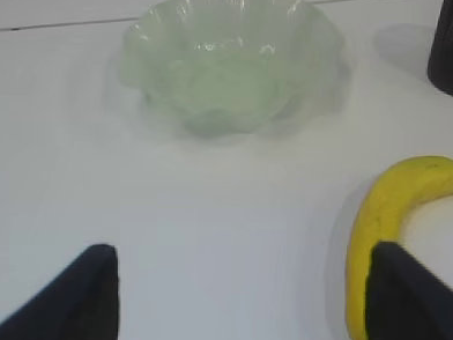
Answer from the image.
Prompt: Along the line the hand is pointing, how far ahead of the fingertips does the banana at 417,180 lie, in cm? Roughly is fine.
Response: 31 centimetres from the fingertips.

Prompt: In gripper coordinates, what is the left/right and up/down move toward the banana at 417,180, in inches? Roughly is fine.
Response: It's 6 inches to the right and 5 inches down in the gripper's frame.

